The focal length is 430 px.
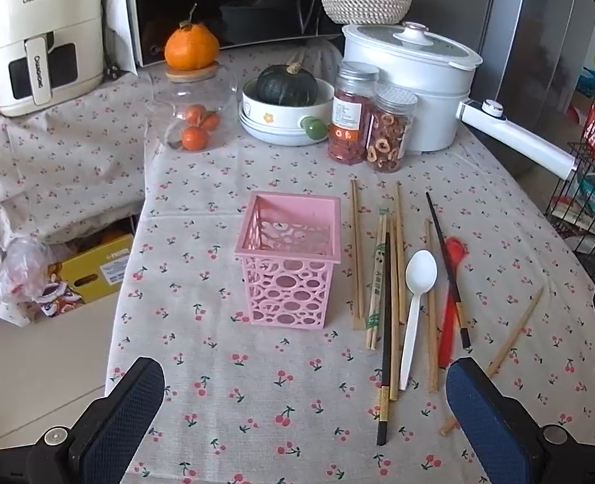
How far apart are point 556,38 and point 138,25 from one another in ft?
3.34

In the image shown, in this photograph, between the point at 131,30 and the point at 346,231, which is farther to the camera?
the point at 131,30

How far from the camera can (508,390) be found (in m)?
0.27

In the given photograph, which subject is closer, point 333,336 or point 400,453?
point 400,453

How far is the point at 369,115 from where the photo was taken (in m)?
0.47

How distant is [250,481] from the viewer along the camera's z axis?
21.5cm

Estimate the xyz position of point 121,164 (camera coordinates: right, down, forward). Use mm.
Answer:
(-345, -156, 618)

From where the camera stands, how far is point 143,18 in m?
0.45

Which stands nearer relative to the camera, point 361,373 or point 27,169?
point 361,373

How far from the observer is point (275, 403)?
0.870 ft

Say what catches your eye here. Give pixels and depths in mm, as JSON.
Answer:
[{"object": "empty pink perforated holder", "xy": [287, 259], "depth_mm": 250}, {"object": "red spoon", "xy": [449, 310], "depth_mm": 336}, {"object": "white plastic spoon", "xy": [416, 299], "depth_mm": 331}, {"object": "squash", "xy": [286, 84], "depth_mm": 500}]

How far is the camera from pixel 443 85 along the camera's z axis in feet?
1.47

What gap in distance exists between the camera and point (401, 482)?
215 millimetres

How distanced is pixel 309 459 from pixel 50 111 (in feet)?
2.14

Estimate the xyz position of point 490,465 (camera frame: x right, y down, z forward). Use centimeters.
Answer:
(4.5, 5.2, 6.1)

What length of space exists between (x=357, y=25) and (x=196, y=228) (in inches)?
17.11

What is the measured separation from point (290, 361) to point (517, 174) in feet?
3.82

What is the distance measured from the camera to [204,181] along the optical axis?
46.8 cm
